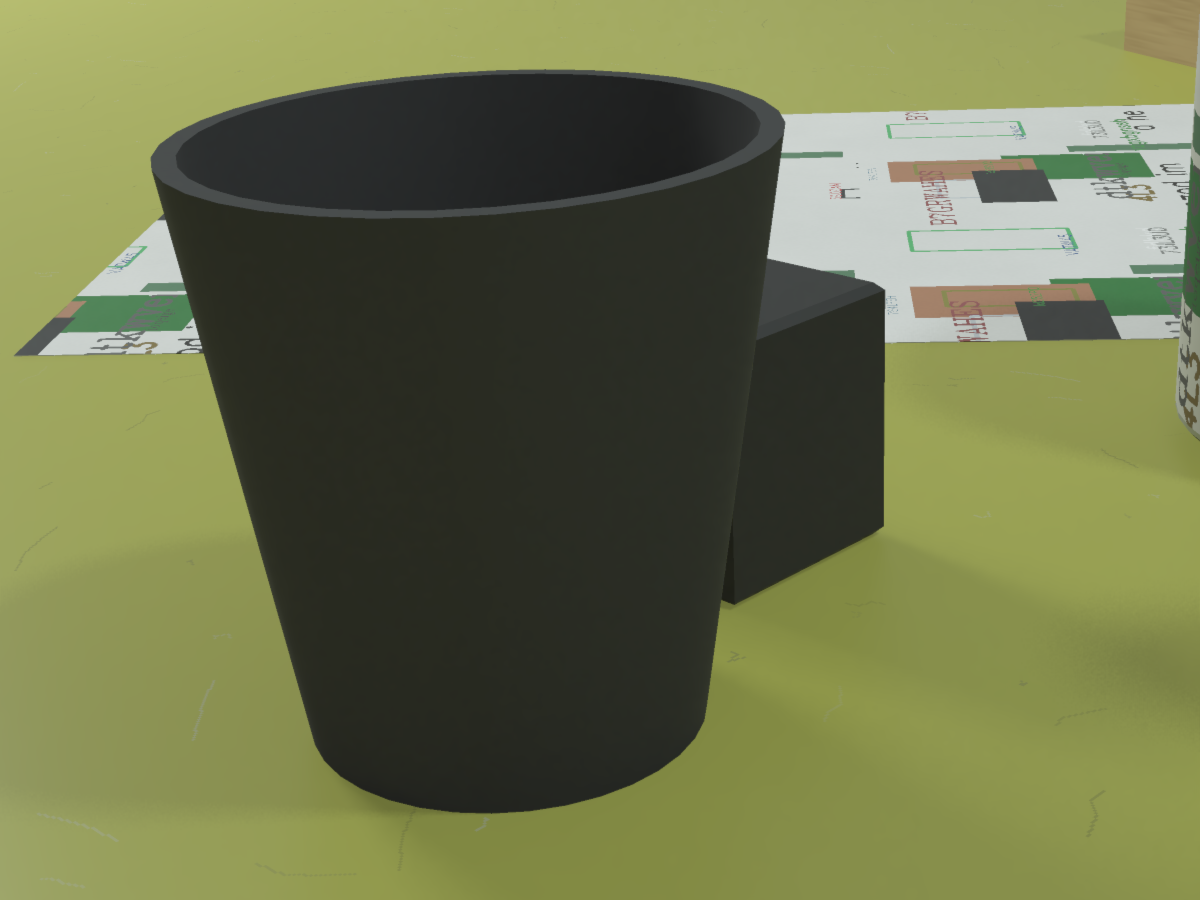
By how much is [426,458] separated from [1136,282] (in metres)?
0.255

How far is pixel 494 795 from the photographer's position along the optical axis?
0.832 feet

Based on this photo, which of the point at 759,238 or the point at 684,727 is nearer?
the point at 759,238

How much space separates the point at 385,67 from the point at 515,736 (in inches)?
19.32

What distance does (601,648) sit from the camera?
246 millimetres

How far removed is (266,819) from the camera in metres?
0.256

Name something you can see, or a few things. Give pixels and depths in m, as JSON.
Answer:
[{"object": "cup", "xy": [486, 407], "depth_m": 0.226}]

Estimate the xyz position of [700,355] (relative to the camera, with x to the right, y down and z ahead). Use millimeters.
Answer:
(12, -11, 236)

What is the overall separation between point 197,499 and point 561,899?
0.141m

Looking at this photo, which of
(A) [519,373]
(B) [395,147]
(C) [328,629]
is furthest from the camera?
(B) [395,147]

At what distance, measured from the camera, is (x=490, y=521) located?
0.234 meters

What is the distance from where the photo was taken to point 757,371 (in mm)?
295

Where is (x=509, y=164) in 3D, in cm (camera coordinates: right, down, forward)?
(-1.3, -4.0, 28.6)

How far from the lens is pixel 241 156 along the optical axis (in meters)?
0.267

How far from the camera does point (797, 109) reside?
2.021 feet

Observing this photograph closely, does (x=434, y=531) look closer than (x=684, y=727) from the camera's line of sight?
Yes

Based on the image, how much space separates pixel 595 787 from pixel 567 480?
0.150 feet

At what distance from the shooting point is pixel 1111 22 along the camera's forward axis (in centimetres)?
72.2
